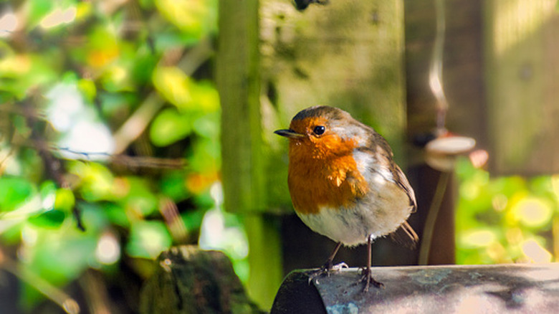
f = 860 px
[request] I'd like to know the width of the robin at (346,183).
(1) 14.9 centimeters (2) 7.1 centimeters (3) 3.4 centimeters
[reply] (2)
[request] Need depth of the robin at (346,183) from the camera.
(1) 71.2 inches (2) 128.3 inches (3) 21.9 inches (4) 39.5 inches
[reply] (3)
